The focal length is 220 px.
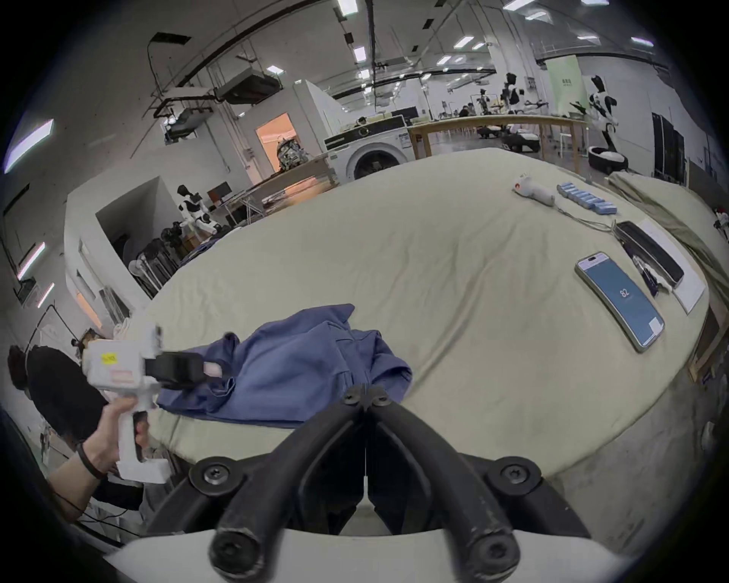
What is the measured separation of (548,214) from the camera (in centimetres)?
30.0

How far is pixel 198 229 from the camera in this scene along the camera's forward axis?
162.45 inches

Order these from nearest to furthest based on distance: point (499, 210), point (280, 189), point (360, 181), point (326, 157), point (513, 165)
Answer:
point (499, 210), point (513, 165), point (360, 181), point (326, 157), point (280, 189)

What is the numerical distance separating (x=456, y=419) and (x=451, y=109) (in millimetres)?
8691

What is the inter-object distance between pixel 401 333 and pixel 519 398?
14.7 cm

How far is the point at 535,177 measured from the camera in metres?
0.44

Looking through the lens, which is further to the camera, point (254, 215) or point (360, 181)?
point (254, 215)

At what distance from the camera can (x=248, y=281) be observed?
509mm

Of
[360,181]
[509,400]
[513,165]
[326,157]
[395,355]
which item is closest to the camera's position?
[509,400]

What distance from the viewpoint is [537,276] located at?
0.22 meters

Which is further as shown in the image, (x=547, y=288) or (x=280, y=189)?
(x=280, y=189)

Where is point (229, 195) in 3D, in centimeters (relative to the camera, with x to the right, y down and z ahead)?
(-377.6, -268.9, 490.2)

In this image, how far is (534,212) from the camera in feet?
1.05

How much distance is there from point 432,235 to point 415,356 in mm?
244

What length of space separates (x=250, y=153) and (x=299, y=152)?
552.2 cm

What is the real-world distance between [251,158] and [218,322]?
6987 millimetres

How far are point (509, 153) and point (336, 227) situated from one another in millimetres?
859

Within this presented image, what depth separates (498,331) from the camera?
0.20 meters

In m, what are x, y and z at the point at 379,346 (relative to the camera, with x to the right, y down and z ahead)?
(0.015, 0.057, 0.221)

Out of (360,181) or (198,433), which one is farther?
(360,181)

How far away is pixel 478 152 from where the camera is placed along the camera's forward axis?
31.83 inches

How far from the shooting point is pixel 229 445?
192 millimetres

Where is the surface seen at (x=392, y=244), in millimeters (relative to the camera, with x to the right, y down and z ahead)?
(52, -89, 398)
